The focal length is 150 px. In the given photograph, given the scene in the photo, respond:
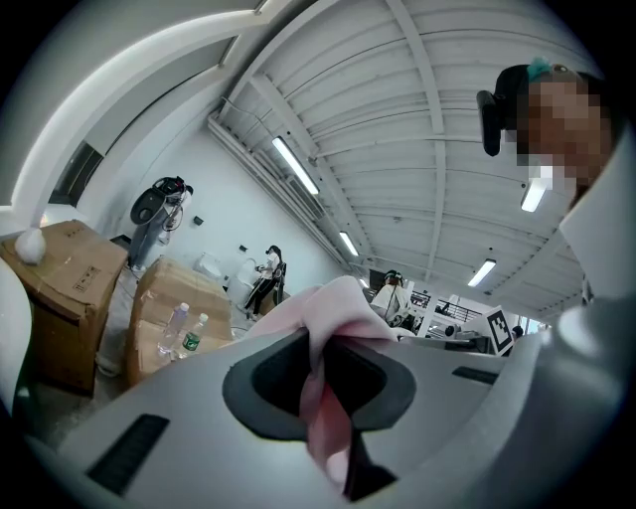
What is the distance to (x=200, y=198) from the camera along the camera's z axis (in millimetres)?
2236

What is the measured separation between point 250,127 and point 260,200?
4.832 feet

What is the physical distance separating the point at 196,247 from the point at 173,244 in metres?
0.420

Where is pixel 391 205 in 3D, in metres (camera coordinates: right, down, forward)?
(1.362, -0.862, 2.360)

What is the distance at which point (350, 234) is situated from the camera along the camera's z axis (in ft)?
12.343

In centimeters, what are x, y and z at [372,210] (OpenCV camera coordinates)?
(115.5, -86.6, 273.0)

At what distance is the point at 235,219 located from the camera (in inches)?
110.06

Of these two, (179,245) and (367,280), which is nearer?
(179,245)

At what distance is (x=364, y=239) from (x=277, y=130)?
2946 mm

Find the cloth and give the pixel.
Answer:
(325, 417)

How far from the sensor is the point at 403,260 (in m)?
3.656

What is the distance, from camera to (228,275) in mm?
2900

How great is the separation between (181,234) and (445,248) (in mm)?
4884

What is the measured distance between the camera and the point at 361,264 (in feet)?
15.207

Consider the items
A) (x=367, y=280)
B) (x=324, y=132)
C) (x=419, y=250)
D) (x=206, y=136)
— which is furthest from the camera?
(x=367, y=280)

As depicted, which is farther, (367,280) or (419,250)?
(367,280)

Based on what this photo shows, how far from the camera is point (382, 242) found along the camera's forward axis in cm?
349.3

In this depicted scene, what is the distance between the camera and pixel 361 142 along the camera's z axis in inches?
63.69
